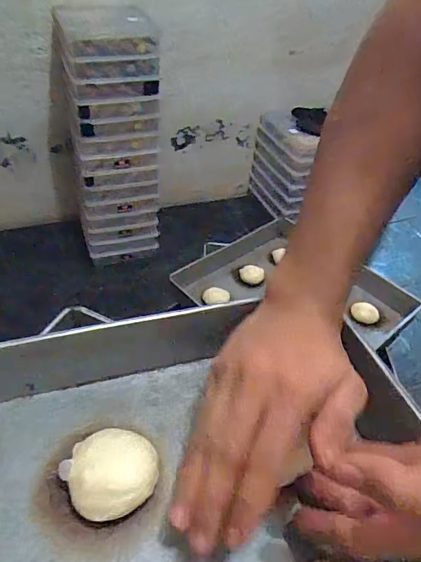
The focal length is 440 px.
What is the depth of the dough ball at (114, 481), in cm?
29.7
